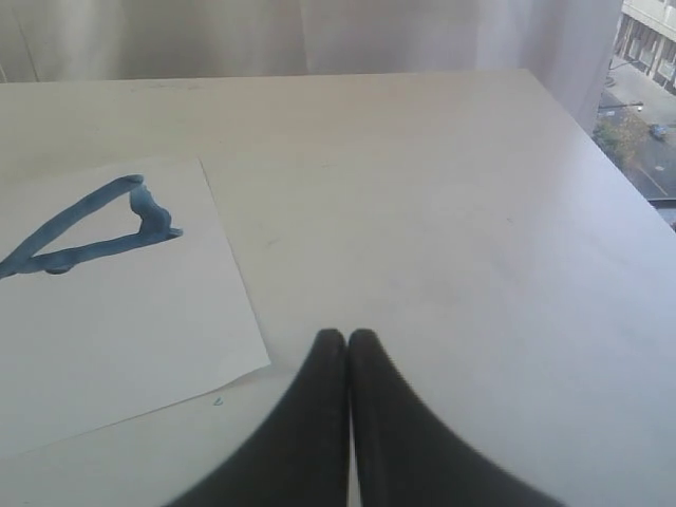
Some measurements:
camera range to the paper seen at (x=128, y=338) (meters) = 0.32
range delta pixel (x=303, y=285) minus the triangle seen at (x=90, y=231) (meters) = -0.06
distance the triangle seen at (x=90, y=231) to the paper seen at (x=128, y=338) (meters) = 0.13
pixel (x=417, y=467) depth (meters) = 0.07
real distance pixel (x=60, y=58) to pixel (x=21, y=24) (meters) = 0.07
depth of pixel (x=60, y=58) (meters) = 0.78
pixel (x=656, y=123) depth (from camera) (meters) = 2.41
